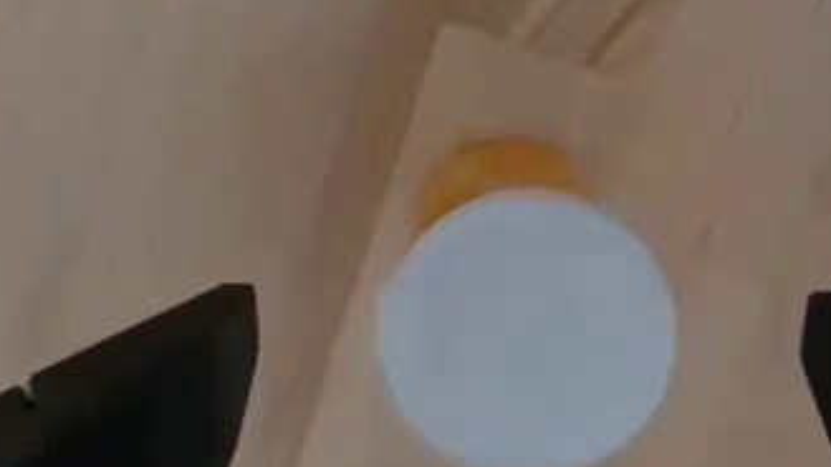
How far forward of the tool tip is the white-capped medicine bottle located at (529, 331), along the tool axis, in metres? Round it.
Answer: approximately 0.01 metres
